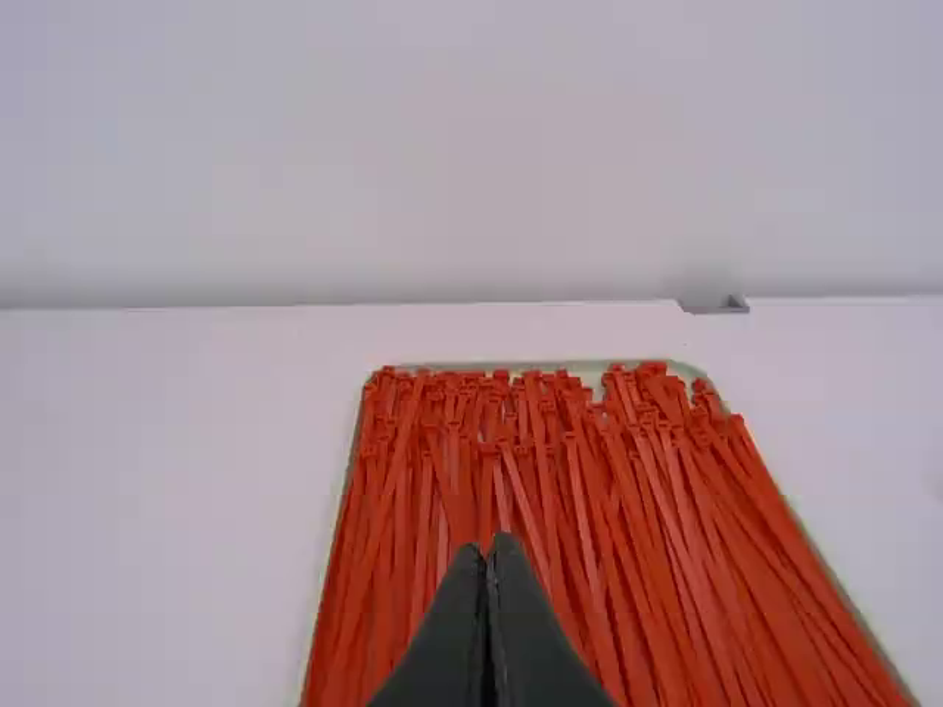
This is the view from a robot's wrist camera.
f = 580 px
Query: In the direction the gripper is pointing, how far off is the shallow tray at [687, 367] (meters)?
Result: 0.33
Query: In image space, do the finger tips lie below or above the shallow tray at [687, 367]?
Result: below
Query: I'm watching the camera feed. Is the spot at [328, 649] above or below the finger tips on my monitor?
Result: below
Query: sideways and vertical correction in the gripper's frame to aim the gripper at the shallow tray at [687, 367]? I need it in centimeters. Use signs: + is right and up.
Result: (+16, -13)
